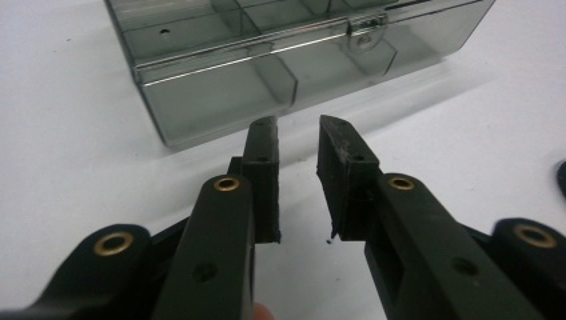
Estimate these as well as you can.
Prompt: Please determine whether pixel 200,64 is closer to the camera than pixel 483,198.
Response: yes

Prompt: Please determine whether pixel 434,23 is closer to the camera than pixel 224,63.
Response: no

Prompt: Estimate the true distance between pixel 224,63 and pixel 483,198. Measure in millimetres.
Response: 130 mm

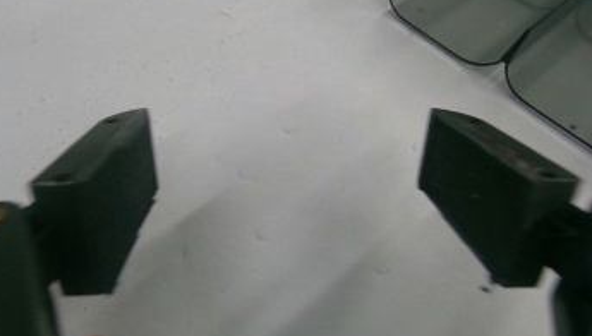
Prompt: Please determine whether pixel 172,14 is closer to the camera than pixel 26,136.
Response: no

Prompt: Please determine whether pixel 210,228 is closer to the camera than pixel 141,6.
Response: yes

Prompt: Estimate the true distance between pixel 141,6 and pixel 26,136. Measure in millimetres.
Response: 75 mm

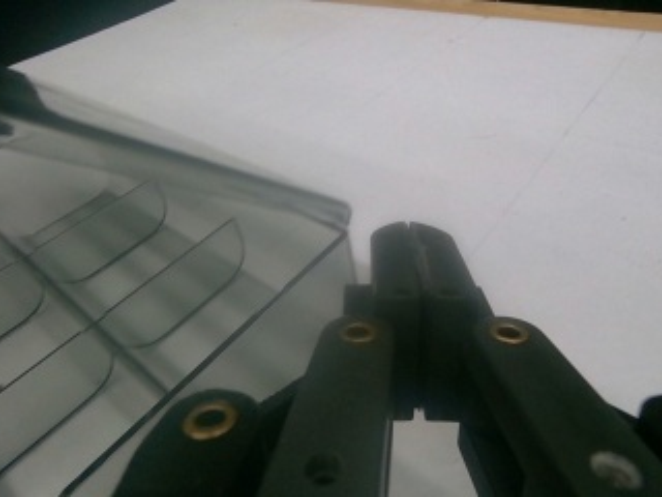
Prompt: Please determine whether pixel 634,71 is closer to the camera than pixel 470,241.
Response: no

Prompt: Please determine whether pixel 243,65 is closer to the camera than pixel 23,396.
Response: no

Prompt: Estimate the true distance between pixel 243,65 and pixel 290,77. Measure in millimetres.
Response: 58 mm

